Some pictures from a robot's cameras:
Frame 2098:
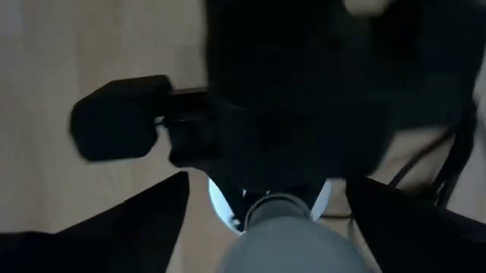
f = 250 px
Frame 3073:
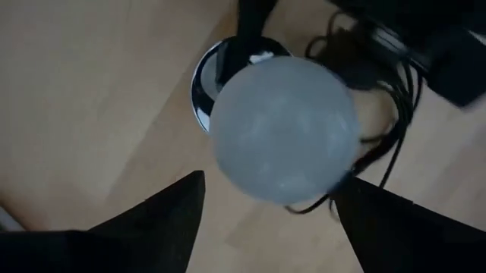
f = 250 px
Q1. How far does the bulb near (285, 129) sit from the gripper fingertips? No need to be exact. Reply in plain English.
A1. Straight-line range from the fingertips to the bulb near (285, 129): 3 cm.

